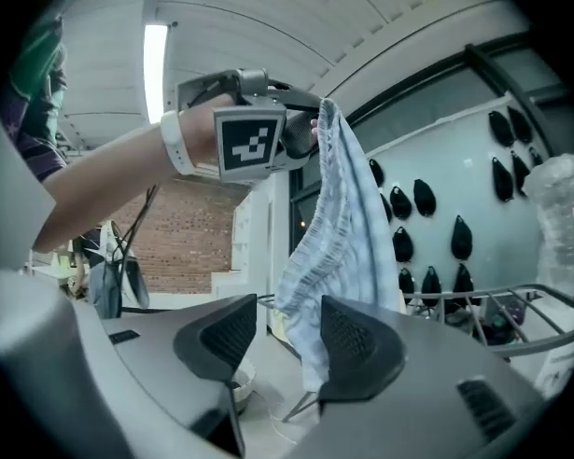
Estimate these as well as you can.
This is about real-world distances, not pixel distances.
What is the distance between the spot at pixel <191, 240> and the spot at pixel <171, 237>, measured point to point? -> That's roughly 1.2 feet.
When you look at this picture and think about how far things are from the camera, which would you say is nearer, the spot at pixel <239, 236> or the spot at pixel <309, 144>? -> The spot at pixel <309, 144>, by the look of it.
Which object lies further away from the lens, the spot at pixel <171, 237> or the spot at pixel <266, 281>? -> The spot at pixel <171, 237> is farther.
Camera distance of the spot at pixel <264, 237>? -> Its depth is about 6.0 feet.
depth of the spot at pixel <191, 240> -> The camera is 7.4 feet from the spot at pixel <191, 240>.
